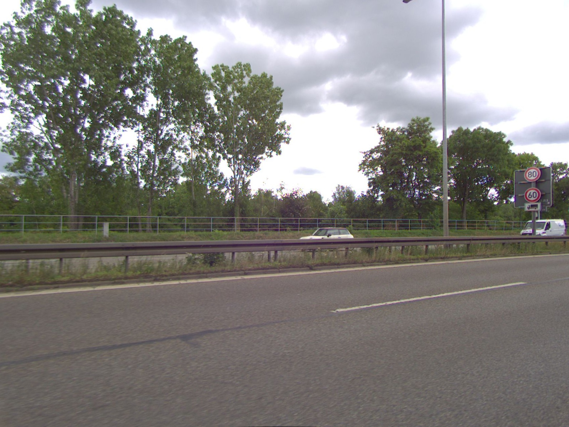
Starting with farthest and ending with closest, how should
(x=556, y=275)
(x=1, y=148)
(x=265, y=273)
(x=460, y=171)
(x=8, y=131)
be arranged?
1. (x=460, y=171)
2. (x=1, y=148)
3. (x=8, y=131)
4. (x=556, y=275)
5. (x=265, y=273)

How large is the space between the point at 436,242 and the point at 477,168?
3618cm

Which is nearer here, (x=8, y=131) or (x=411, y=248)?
(x=411, y=248)

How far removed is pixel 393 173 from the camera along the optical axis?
43.1 m

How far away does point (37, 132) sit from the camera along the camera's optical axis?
28503 mm

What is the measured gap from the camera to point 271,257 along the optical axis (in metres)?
10.6

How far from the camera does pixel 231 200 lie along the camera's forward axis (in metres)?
36.1

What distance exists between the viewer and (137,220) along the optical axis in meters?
29.1

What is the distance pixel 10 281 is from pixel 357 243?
914 cm

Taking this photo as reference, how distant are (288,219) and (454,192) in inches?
1044

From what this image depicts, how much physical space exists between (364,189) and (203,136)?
2318cm

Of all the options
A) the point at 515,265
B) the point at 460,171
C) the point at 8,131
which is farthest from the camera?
the point at 460,171

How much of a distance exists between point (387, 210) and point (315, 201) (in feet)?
30.5

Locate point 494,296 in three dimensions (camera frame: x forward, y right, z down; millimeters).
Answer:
(6632, 3964, 1507)

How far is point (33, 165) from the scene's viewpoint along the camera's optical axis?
94.1 ft

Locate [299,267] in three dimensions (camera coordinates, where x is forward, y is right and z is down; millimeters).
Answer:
(9710, 411, 1440)

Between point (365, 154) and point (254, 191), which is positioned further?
point (365, 154)

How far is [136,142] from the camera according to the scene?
92.2 ft

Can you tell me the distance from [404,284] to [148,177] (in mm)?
24973

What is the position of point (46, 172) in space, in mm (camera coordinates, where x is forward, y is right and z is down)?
(30354, -20711, -3467)

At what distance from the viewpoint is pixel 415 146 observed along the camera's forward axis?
4125cm

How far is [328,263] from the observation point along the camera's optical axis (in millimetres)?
10325

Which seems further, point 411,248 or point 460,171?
point 460,171
